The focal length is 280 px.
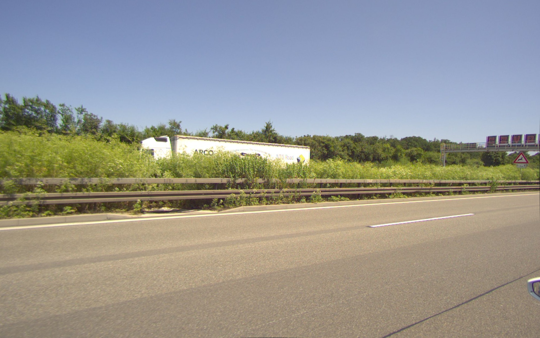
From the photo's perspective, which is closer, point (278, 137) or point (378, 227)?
point (378, 227)

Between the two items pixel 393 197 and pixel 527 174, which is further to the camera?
pixel 527 174

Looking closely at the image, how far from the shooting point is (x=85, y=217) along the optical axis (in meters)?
8.00

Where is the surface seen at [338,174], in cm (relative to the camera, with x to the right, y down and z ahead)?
(341, 18, 1415)

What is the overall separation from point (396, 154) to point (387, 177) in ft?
158

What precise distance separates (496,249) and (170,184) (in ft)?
34.0

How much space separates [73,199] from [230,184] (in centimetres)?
519

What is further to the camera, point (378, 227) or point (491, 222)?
point (491, 222)

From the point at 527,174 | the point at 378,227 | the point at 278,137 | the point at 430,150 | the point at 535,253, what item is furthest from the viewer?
the point at 430,150

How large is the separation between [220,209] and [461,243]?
24.2ft

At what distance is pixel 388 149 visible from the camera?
57478 millimetres

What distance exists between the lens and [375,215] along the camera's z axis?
9.49 metres

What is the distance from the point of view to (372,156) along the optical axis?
55809 millimetres

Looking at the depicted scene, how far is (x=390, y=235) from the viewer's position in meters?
6.61

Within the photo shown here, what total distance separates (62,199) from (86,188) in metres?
0.72

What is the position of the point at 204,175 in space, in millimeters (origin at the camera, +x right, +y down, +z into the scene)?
(-2626, 150, 10694)

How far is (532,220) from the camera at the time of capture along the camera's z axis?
8893 mm

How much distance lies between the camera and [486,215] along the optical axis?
977 centimetres

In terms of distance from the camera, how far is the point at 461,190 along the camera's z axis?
19640 millimetres

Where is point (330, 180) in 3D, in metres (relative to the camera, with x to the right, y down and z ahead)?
(2.95, 0.48, 14.00)

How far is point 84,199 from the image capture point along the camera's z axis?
837 centimetres

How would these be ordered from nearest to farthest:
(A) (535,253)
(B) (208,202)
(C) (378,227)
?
(A) (535,253), (C) (378,227), (B) (208,202)

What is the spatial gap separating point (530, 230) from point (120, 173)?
12234 millimetres
